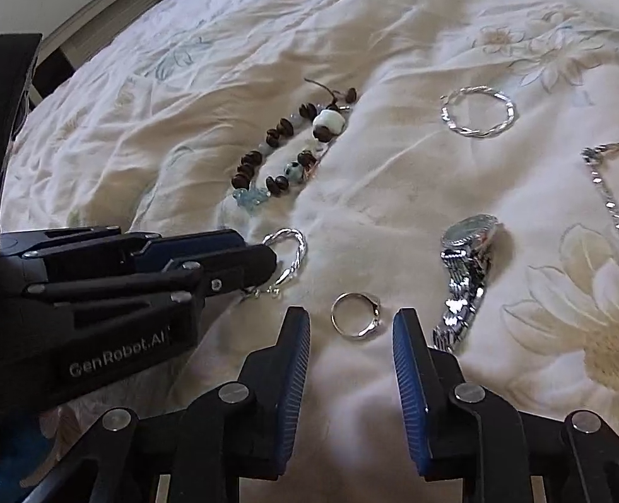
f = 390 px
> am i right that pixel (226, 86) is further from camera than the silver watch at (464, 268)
Yes.
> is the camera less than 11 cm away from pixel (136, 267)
No.
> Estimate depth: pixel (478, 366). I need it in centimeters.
About 11.8 cm.
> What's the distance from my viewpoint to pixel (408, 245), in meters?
Close to 0.157 m.
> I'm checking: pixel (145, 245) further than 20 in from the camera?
No.
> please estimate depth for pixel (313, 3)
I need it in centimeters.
32.9 cm or so.
